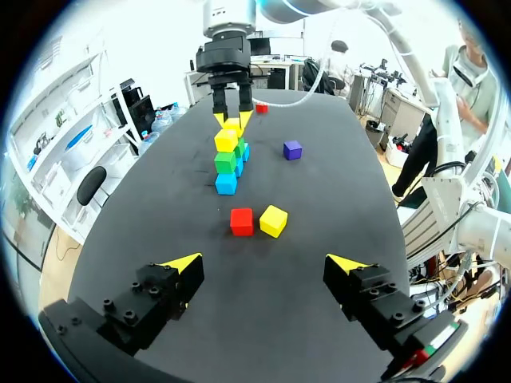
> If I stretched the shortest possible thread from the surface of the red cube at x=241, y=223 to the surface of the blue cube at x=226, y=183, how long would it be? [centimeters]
Roughly 5.2 centimetres.
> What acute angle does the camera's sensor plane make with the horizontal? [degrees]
Roughly 41 degrees.
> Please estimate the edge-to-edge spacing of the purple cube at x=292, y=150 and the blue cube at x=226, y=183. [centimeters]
Roughly 12.3 centimetres.
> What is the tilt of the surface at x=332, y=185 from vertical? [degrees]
Roughly 90 degrees.
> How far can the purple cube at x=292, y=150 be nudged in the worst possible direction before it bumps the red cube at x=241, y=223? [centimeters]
Roughly 15.9 centimetres.
